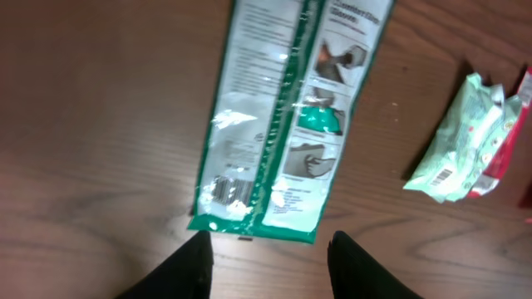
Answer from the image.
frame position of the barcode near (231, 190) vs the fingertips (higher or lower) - Higher
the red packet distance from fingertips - 328 millimeters
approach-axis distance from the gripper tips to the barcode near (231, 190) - 146 millimeters
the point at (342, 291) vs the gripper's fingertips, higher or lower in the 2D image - Lower
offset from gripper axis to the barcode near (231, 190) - Left: 35 millimeters, then down: 78 millimeters
